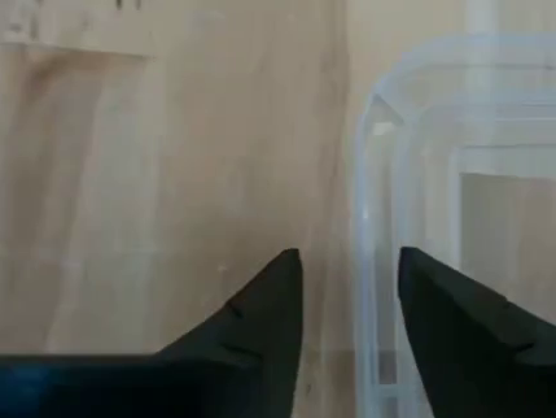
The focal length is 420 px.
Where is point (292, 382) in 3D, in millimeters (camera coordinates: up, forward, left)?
(-39, 96, -3)

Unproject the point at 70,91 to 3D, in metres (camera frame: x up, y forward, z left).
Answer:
(0.031, 0.115, 0.055)

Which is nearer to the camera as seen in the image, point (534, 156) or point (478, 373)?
point (478, 373)

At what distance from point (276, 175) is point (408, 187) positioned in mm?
38

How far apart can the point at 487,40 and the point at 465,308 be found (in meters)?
0.093

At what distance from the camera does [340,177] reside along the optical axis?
0.118 m

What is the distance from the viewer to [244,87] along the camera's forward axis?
11.8 cm

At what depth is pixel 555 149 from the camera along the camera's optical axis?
12.3cm

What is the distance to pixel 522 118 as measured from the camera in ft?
0.403

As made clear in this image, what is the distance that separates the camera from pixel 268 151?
117mm

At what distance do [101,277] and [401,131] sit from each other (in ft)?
0.298

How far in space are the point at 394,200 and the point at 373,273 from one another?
2.1 cm

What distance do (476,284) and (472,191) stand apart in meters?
0.049

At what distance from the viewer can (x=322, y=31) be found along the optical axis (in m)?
0.120

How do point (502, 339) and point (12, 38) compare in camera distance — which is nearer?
point (502, 339)

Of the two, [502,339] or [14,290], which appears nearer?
[502,339]

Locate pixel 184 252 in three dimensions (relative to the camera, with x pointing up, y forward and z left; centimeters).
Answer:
(-1.1, 11.4, 2.4)

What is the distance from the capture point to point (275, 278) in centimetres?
8.5

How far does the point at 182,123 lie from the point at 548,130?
110 mm

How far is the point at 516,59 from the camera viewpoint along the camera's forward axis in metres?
0.124

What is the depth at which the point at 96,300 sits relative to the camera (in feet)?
0.366
